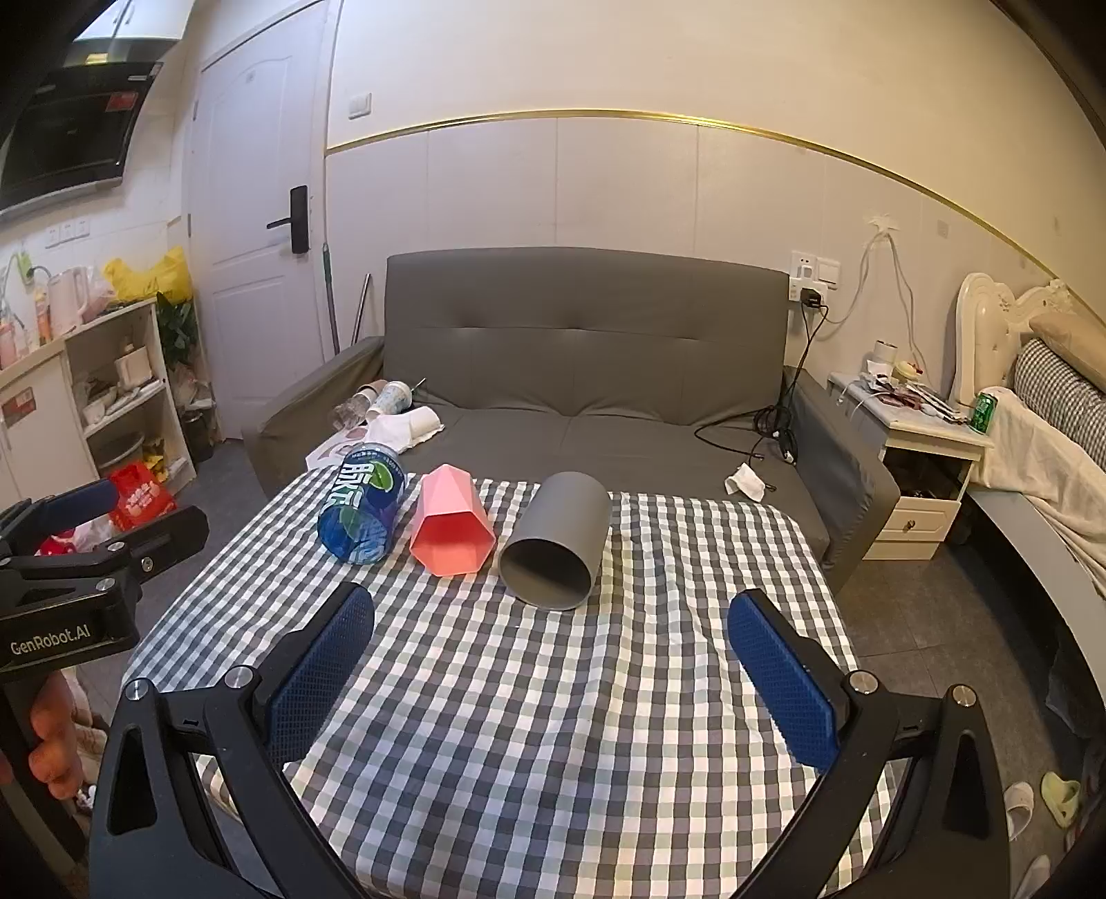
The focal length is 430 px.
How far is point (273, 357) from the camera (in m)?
1.434
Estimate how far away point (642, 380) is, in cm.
110.6
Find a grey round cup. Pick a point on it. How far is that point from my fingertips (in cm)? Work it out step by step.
Where the fingertips would meet: pixel (557, 583), depth ≈ 12.9 cm
Grey round cup: pixel (551, 557), depth ≈ 35.4 cm
Ahead = object depth − fingertip depth = 35.4 − 12.9 = 22.5 cm
Right of the fingertips ≈ -0.3 cm
Down from the fingertips ≈ 4.0 cm
Distance = √(ahead² + right² + down²) = √(22.5² + (-0.3)² + 4.0²) = 22.9 cm
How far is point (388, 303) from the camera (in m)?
1.158
